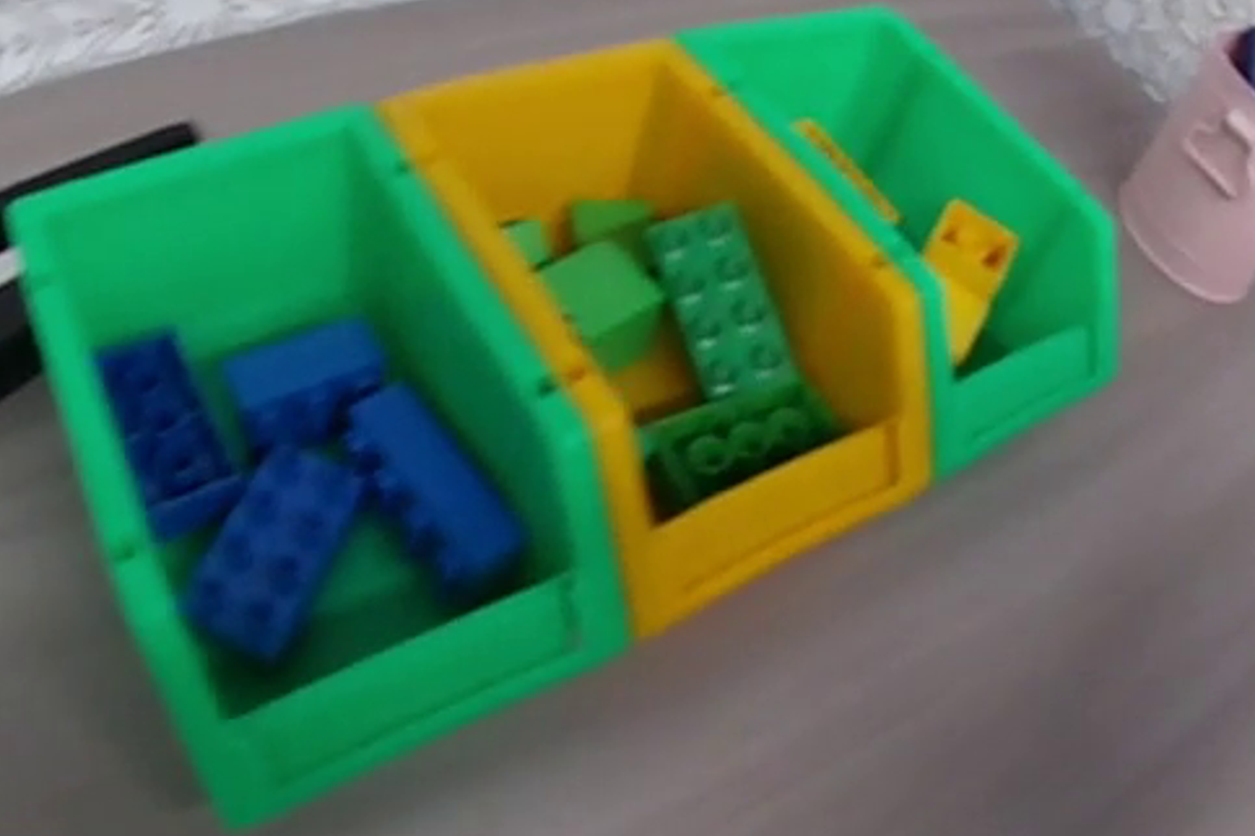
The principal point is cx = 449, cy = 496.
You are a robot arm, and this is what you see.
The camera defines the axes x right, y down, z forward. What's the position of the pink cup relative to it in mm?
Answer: (345, -127, 416)
